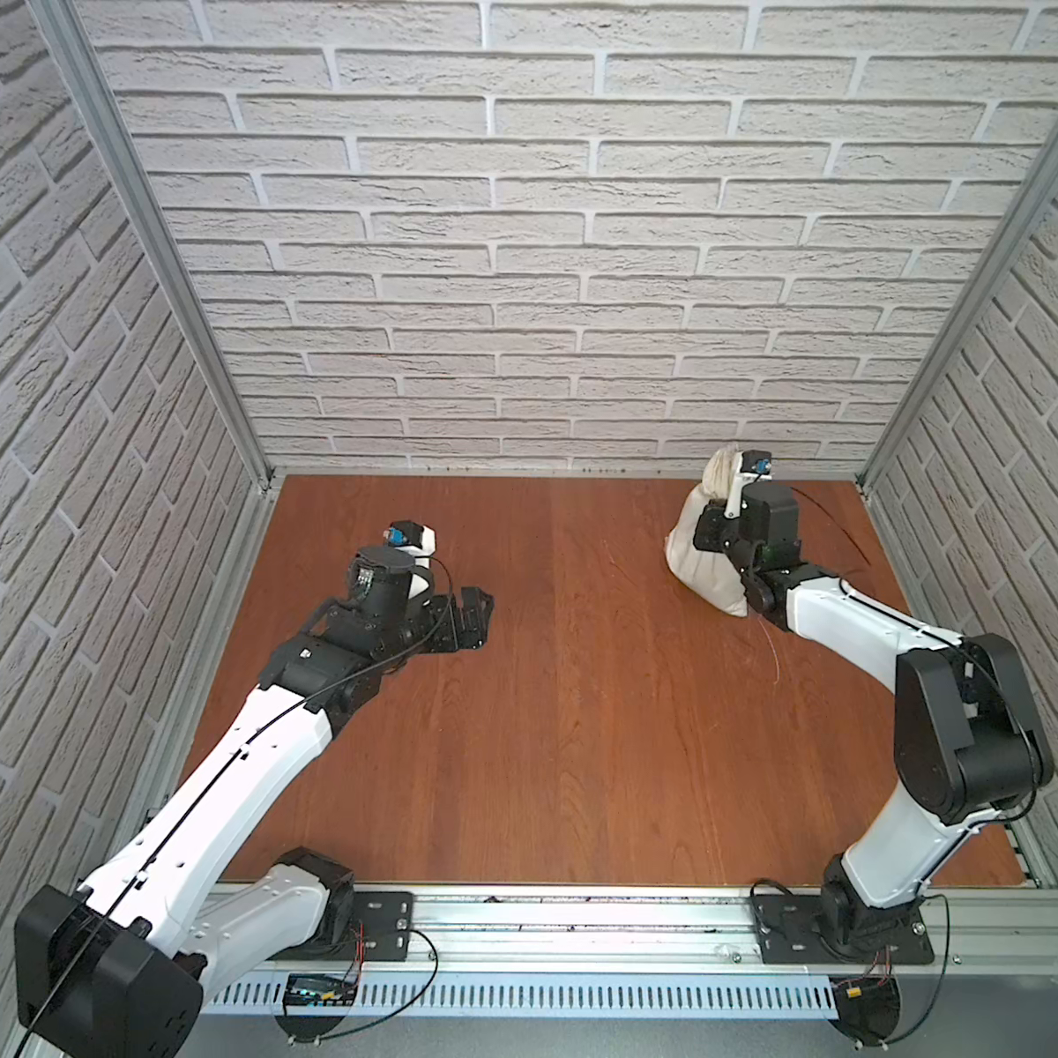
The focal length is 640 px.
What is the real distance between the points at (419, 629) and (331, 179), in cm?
62.5
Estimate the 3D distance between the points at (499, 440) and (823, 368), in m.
0.579
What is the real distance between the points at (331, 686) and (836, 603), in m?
0.480
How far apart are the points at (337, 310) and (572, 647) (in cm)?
64.5
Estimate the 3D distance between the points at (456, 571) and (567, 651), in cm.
23.9
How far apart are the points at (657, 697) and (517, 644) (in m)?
0.227
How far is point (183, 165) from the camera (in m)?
0.846
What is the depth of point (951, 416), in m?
1.039
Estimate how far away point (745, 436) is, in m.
1.202
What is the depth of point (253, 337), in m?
1.039
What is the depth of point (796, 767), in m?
0.884
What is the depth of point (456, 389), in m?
1.121
